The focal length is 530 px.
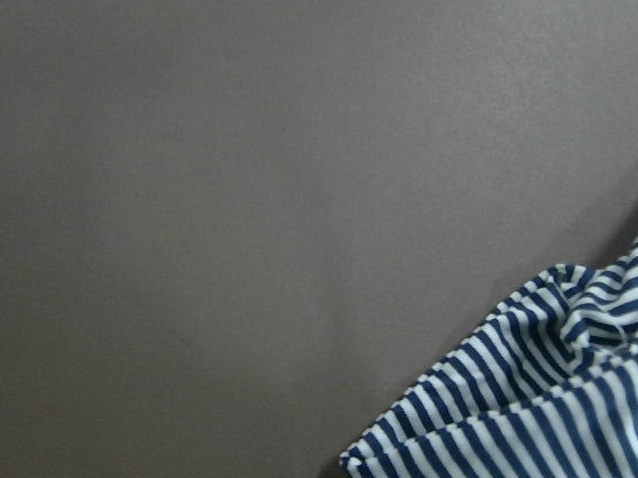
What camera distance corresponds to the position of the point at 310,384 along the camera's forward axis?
167 millimetres

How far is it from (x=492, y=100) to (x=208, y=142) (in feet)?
0.345

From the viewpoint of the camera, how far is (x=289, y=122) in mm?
183

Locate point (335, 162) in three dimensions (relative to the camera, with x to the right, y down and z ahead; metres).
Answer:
(0.006, -0.026, 0.183)

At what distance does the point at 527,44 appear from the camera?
20.5 cm

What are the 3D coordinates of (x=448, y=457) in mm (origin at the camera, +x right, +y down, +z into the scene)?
(38, 65, 157)

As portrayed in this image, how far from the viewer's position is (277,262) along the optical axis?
0.173 metres

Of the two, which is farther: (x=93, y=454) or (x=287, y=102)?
(x=287, y=102)

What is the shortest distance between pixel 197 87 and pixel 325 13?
5.5 cm

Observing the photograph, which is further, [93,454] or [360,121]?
[360,121]

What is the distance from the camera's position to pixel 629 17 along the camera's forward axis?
215mm

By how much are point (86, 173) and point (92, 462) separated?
3.45 inches

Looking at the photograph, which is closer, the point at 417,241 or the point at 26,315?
the point at 26,315

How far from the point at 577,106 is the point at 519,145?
0.101ft

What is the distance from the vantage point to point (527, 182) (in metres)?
0.193

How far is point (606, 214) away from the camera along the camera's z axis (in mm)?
196

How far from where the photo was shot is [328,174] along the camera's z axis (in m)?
0.182

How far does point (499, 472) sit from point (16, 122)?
0.184 m

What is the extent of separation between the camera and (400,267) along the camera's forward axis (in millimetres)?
179

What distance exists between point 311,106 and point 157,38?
0.058m

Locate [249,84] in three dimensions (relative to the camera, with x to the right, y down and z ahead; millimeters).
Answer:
(-24, -54, 184)
